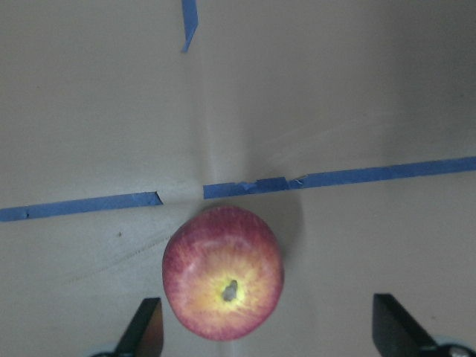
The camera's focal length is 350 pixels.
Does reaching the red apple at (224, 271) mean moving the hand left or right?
That's left.
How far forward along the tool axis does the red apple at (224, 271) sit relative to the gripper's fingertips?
That'd be 0.030 m.
